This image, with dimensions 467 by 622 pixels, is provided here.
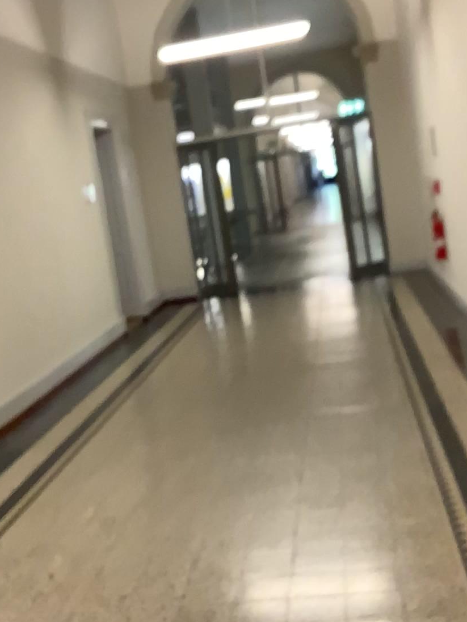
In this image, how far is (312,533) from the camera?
12.6 feet

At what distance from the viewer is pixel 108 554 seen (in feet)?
12.9

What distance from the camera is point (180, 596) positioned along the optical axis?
3419 mm

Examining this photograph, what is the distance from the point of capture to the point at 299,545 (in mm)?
3728

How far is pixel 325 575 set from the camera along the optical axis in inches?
135
